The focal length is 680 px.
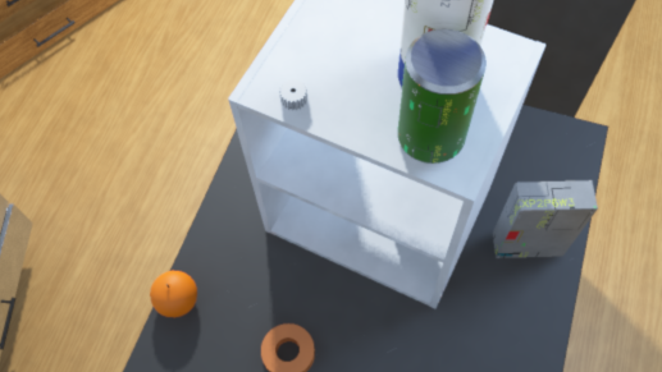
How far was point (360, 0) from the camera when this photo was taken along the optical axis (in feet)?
2.456

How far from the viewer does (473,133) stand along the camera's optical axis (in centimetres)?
66.6

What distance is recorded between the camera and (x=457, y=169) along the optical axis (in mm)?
648

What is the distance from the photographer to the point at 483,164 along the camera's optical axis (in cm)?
64.9

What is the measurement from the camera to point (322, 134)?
2.199 feet

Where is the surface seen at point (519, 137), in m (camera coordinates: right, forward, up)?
(0.288, 1.047, 0.074)

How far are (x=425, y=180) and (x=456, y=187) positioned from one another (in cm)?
2.9

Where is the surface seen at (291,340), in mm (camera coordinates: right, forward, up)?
(-53, 905, -207)

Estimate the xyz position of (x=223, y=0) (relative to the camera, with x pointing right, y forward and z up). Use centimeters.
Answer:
(-38.2, 243.7, 65.9)

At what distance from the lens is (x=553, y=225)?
86.0cm

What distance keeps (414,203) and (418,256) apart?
0.162 m

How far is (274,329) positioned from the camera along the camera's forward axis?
899 millimetres

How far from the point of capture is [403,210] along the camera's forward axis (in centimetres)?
80.7

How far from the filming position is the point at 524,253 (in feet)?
3.094

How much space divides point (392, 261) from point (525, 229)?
18.8 centimetres
